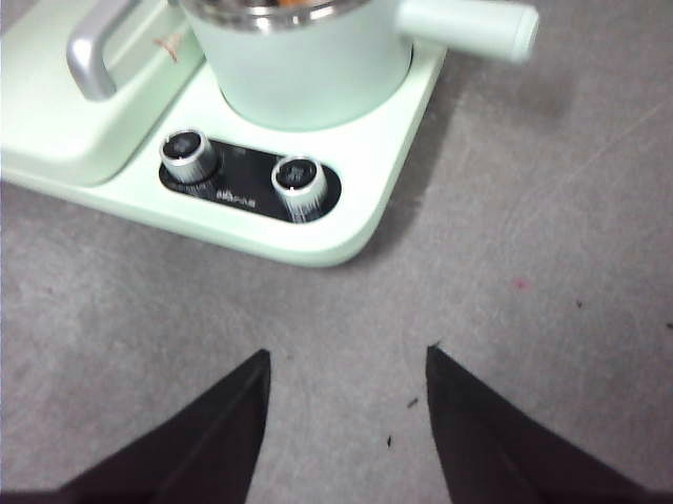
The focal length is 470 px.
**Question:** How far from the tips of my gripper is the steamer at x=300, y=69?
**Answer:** 22.3 centimeters

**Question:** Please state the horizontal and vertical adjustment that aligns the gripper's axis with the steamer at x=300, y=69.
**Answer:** 2.8 centimeters to the left, 7.0 centimeters up

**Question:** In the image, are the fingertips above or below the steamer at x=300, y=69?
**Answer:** below

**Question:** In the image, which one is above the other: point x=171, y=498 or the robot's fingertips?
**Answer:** the robot's fingertips

